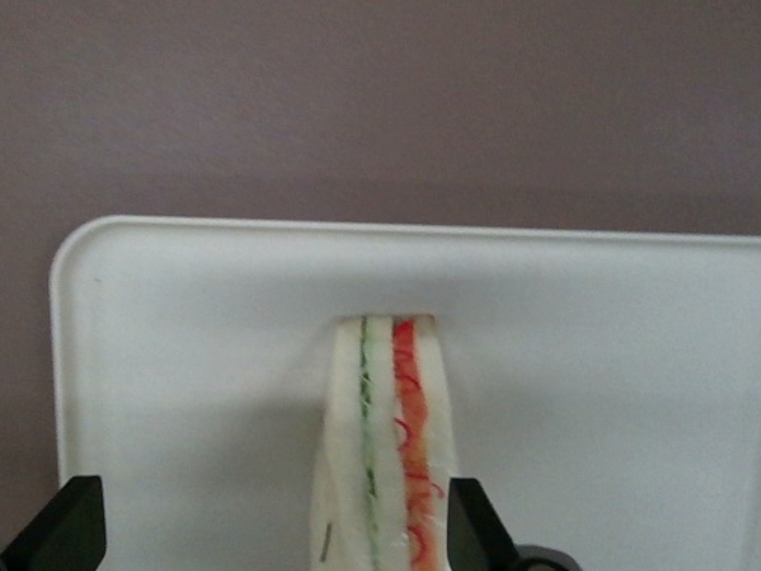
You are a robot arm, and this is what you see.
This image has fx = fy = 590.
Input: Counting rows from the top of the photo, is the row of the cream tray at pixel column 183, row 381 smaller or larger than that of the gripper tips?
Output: smaller
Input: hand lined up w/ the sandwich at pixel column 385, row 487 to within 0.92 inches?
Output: no
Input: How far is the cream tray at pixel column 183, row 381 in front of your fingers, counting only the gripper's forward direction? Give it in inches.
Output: about 5.0 inches
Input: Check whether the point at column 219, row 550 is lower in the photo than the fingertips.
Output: yes
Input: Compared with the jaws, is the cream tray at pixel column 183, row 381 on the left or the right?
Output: left
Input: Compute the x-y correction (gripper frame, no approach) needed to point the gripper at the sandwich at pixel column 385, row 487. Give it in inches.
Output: right: 1.5 inches, down: 1.4 inches
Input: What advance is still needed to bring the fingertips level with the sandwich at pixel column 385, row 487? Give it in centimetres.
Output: about 6.6 centimetres
